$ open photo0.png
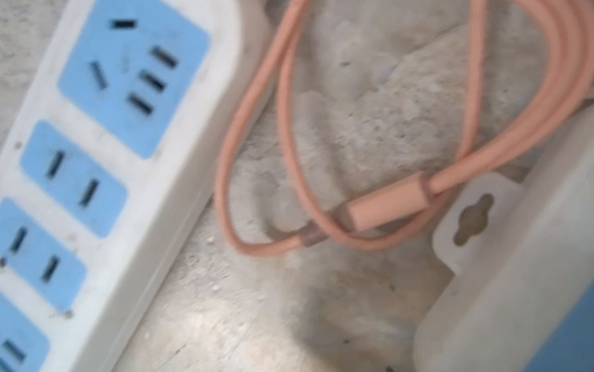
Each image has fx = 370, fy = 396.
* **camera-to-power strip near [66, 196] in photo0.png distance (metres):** 0.105
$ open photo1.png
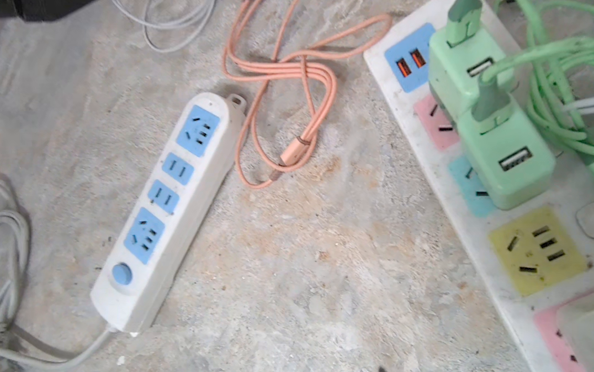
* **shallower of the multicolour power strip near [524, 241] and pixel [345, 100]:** multicolour power strip near [524, 241]
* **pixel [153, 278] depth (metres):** 0.302
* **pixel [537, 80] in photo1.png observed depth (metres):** 0.184
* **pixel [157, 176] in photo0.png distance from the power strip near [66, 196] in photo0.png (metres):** 0.028
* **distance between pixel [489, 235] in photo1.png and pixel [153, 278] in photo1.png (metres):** 0.246
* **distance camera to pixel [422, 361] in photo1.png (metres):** 0.223
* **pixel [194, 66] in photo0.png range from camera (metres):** 0.093
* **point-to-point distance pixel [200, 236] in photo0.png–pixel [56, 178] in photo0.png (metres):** 0.043
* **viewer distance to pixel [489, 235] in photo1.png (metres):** 0.193
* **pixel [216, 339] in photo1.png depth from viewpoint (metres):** 0.292
